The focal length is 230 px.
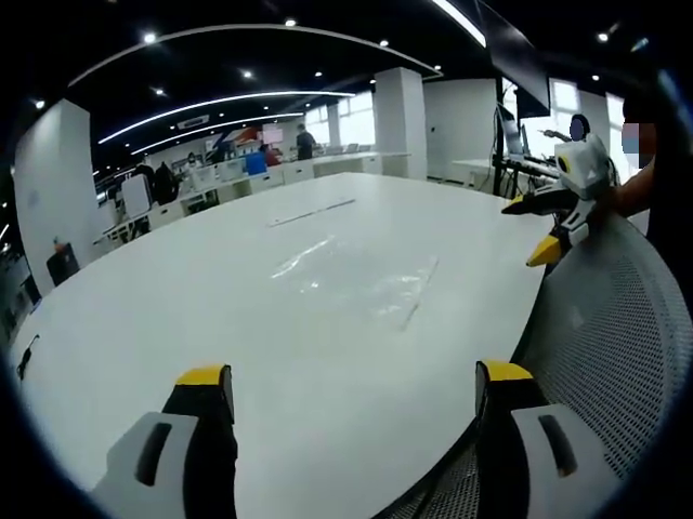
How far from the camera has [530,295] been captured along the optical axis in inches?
10.16

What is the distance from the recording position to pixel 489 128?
342.1cm

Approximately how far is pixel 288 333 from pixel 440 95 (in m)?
5.704

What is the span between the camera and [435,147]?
4583 millimetres

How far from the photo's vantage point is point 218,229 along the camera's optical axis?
65.7 centimetres

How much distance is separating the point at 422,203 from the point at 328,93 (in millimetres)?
5795

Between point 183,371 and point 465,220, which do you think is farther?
point 465,220

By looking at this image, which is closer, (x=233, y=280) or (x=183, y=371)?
(x=183, y=371)

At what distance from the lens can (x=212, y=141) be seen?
420.4cm

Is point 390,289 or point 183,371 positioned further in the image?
point 390,289

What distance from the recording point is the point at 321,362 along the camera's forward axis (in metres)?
0.217

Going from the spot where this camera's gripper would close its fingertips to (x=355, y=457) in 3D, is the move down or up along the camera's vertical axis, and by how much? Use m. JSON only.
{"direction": "down", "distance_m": 0.101}

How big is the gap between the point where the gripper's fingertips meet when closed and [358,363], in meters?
0.103

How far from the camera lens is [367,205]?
68.3 cm

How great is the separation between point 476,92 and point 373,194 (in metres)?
4.771

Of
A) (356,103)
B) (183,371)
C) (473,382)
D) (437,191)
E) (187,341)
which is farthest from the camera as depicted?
(356,103)

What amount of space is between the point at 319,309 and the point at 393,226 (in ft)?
1.002

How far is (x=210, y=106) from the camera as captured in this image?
3.726 metres

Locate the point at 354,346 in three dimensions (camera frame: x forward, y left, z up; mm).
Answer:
(233, -2, -91)

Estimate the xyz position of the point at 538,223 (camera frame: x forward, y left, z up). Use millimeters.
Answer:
(497, -542, 110)

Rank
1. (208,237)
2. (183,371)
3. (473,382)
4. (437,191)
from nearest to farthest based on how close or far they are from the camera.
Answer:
1. (473,382)
2. (183,371)
3. (208,237)
4. (437,191)

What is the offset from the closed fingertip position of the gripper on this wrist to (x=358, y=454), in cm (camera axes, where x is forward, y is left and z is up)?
(0.6, -0.7, -10.0)

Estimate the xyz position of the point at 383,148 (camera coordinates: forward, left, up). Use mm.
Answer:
(4394, -659, 2377)

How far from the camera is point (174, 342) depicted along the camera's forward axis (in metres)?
0.236

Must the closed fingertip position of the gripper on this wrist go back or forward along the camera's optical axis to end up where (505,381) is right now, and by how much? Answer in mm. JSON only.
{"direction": "back", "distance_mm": 51}

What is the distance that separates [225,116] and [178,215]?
449.1 cm

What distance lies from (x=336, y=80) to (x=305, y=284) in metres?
5.847
